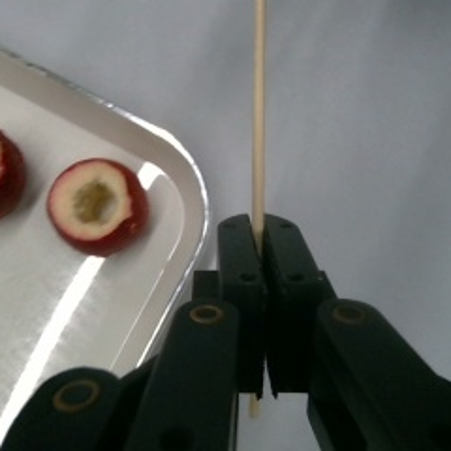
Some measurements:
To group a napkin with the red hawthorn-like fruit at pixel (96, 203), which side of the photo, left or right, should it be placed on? left
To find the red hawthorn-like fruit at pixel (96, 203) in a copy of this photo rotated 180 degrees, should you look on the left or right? right
